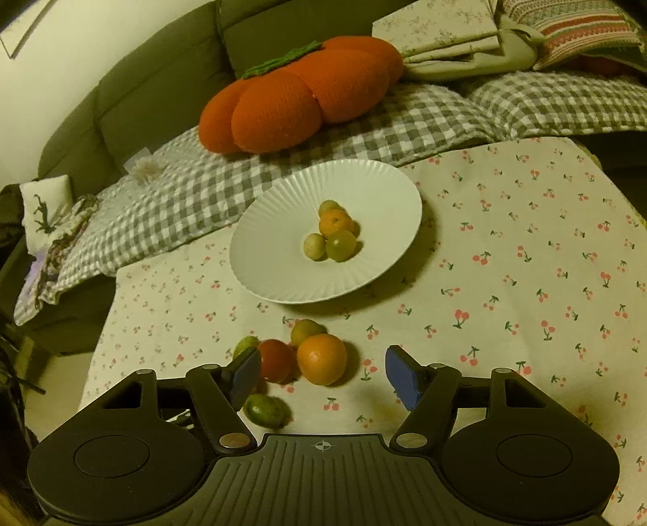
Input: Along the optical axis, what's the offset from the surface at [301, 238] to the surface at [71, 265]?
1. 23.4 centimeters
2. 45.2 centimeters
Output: 1
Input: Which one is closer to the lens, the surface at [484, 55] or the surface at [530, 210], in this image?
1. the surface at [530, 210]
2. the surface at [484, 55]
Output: 1
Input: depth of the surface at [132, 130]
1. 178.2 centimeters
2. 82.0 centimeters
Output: 2
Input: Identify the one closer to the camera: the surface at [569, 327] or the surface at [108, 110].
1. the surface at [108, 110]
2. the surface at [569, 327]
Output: 2
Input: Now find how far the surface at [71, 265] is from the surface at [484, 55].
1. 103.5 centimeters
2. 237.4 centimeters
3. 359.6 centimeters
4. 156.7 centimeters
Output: 1
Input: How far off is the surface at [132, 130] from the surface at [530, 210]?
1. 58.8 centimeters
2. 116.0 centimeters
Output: 2
